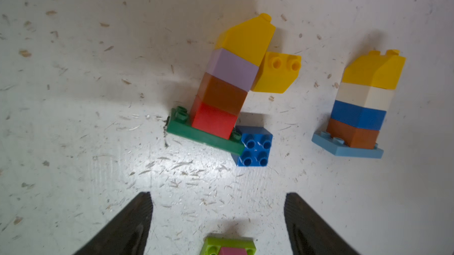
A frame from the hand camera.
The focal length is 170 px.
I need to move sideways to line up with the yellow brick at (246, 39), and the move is 2.0 cm right.
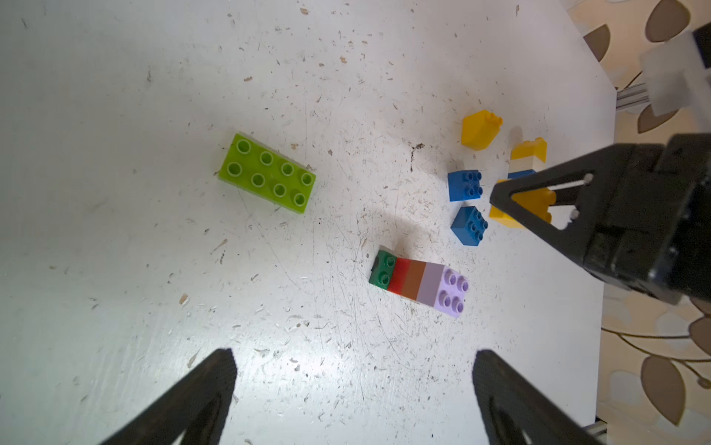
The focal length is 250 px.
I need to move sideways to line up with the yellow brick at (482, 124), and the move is 14.7 cm right.
